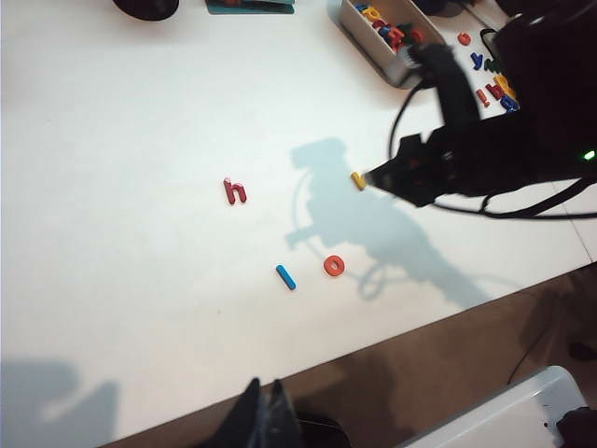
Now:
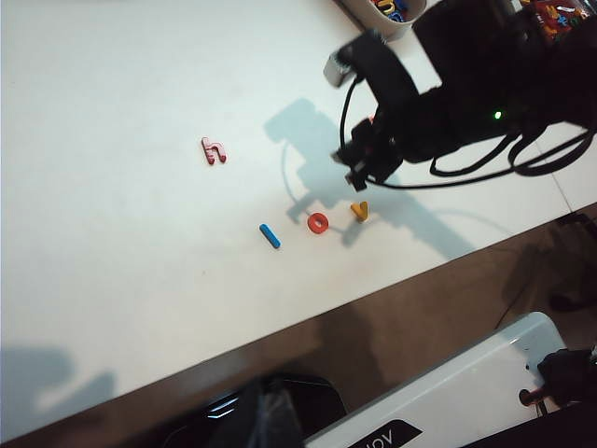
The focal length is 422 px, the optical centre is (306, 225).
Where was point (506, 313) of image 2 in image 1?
[524, 358]
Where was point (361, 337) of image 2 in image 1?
[373, 378]
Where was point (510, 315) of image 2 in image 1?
[528, 361]
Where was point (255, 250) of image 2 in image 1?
[270, 291]
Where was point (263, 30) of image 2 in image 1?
[287, 76]
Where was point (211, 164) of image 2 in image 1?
[231, 204]
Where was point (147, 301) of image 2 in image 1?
[162, 339]
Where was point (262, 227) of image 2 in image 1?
[279, 267]
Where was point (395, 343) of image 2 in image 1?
[408, 387]
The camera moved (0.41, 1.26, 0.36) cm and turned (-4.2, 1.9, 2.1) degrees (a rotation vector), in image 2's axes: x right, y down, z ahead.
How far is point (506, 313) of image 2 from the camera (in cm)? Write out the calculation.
Match in image 1: (524, 358)
Lens distortion: small
Without the rotation = (524, 358) rotated by (4.2, -1.9, -2.1) degrees = (507, 315)
Shift in y = 315 - 313 = 2 px, too small to triangulate
Depth by eye ≈ 145.7 cm
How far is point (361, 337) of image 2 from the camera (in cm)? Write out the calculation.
Match in image 1: (373, 378)
Lens distortion: small
Without the rotation = (373, 378) rotated by (4.2, -1.9, -2.1) degrees = (362, 341)
Shift in y = 341 - 337 = 4 px, too small to triangulate
Depth by eye ≈ 124.4 cm
